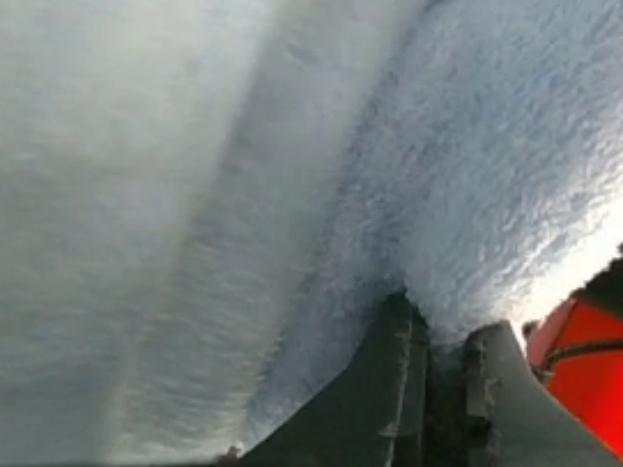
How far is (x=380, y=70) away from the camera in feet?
0.463

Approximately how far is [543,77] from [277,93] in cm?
3.8

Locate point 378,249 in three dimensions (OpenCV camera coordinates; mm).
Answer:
(11, 2, 139)

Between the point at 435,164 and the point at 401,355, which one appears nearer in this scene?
the point at 401,355

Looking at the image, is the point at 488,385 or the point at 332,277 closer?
the point at 488,385

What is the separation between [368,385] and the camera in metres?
0.101

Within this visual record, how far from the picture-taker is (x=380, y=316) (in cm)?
12.8

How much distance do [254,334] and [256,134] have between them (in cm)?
3.5

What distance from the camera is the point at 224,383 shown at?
145 millimetres

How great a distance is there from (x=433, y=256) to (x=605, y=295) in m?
0.394

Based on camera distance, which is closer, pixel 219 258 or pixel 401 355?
pixel 401 355

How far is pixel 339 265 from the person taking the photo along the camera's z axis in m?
0.144

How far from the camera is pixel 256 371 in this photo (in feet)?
0.490

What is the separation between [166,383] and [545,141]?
6.5cm

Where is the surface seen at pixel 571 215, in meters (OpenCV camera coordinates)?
(0.038, -0.003, 0.128)

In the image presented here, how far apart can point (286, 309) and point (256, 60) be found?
4.6 centimetres

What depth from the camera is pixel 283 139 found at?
0.131m

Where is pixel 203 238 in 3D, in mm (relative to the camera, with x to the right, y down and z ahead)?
(-14, 1, 128)

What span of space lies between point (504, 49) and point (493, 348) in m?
0.044

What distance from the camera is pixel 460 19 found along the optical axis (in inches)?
5.34

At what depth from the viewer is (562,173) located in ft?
0.414
